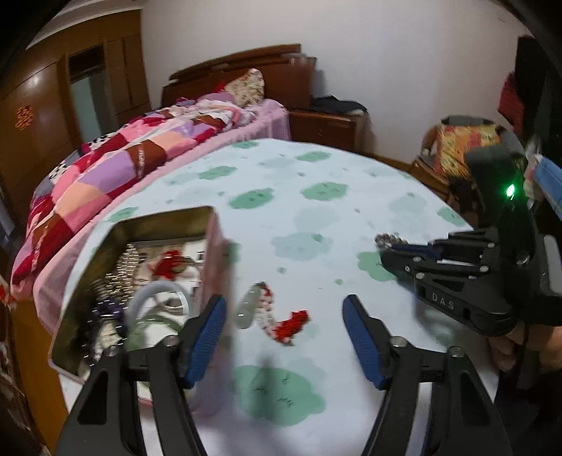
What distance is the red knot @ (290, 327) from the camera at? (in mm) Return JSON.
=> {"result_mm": 161}
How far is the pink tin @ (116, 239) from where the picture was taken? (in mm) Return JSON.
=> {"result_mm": 214}
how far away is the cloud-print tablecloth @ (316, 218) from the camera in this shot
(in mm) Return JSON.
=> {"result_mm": 265}
